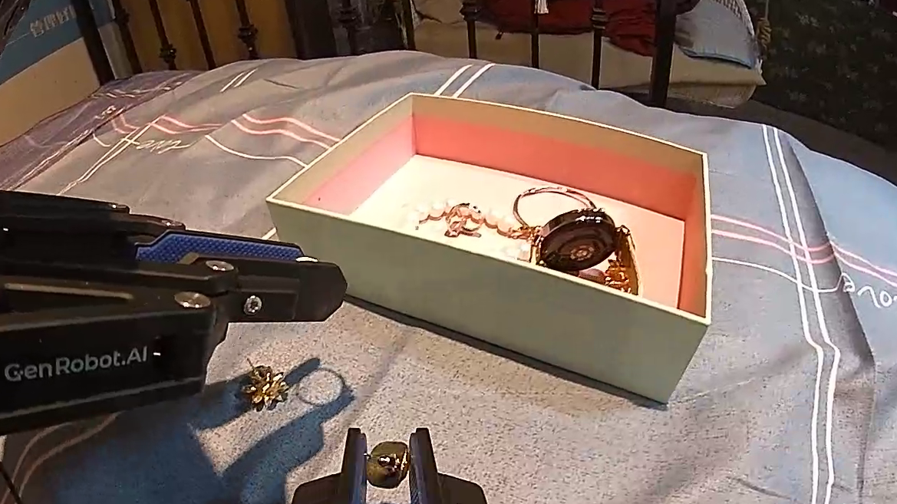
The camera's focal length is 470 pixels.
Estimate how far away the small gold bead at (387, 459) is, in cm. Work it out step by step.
True size ~ 1.3 cm
Opposite edges: (387, 441), (387, 489)
Size in the image = 489 - 441 = 48 px
Depth = focal length * true size / size in the image = 470 * 1.3 / 48 = 12.7 cm
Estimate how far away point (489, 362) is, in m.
0.194
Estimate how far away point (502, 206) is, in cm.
27.5
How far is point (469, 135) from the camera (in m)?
0.297
